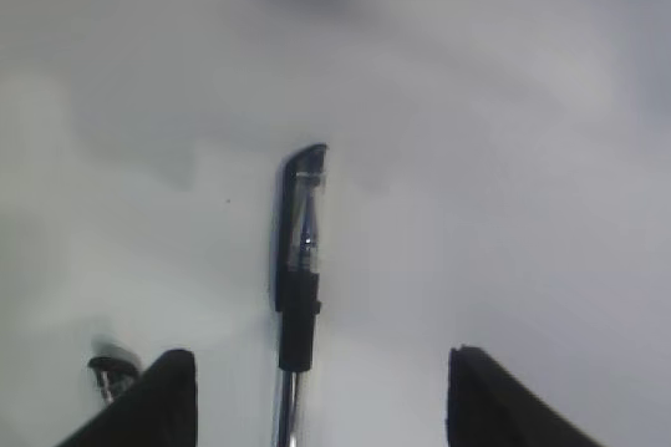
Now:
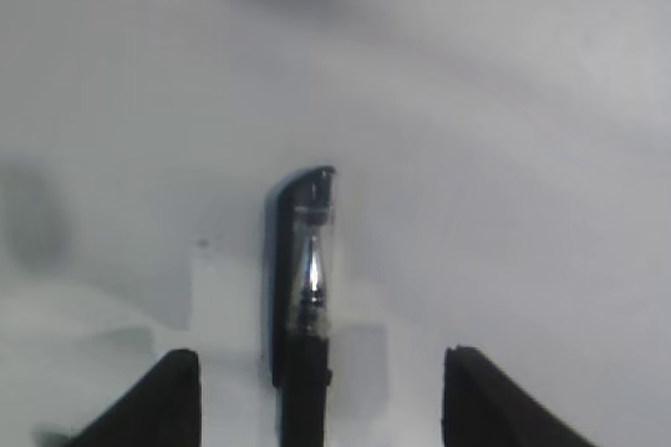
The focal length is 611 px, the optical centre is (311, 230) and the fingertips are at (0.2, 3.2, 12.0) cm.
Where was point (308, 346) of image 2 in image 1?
[302, 277]
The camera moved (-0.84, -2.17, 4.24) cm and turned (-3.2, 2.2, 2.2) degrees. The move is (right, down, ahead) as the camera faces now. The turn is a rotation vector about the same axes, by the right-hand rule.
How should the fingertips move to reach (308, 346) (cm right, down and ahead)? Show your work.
Same point in image 1: (302, 277)
Lens distortion: small
Corrected for the turn = (302, 277) rotated by (3.2, -2.2, -2.2) degrees = (280, 244)
Disparity in y = 244 - 346 = -102 px
Pixels from centre = 244 - 230 = 14 px
Depth = (focal length * move down - pixels from centre * move ahead) / disparity = (611 * (-2.17) - 14 * 4.24) / (-102) = (-1325.87 - 59.36) / (-102) = -1385.23 / (-102) = 13.6 cm
Right of the camera = (x - centre x) * depth / focal length = (308 - 311) * 13.6 / 611 = -0.1 cm
Down from the camera = (y - centre y) * depth / focal length = (346 - 230) * 13.6 / 611 = 2.6 cm
From the fingertips = (right, down, depth) - fingertips = (-0.1, 2.6, 13.6) - (0.2, 3.2, 12.0) = (-0.3, -0.6, 1.6) cm
If I closed now, would that point be between the fingertips? no
